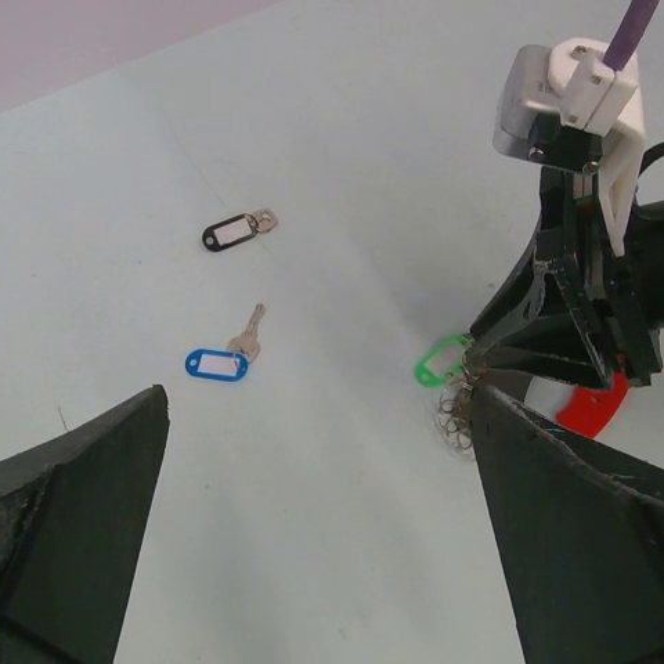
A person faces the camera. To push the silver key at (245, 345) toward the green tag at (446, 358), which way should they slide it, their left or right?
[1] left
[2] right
1
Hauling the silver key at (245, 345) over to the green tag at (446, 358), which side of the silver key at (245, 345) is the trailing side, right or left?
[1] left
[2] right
1
